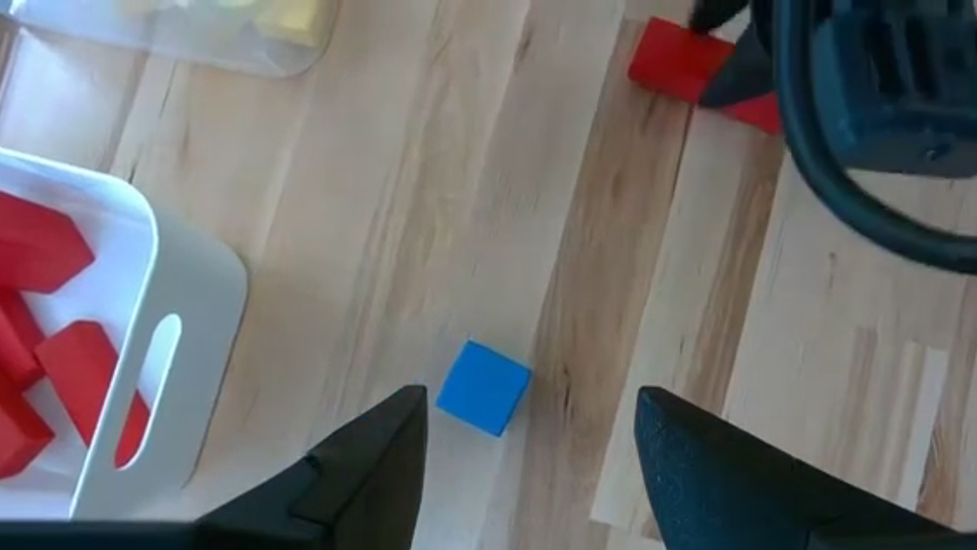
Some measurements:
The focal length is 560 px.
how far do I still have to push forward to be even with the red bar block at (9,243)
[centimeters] 12.5 centimeters
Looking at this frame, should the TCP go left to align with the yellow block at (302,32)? Yes
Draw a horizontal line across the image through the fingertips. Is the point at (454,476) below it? Yes
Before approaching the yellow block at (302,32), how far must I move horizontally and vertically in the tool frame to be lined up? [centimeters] Left: 9.9 centimeters, up: 9.2 centimeters
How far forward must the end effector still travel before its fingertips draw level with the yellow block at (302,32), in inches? 7.7 inches
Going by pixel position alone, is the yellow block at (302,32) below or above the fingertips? Above
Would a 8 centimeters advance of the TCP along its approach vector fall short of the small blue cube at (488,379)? Yes
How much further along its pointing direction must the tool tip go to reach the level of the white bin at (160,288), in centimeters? 8.7 centimeters
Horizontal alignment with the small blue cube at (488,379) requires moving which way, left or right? Left
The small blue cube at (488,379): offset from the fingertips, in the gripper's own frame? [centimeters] Left: 1.1 centimeters, down: 4.5 centimeters, forward: 10.8 centimeters
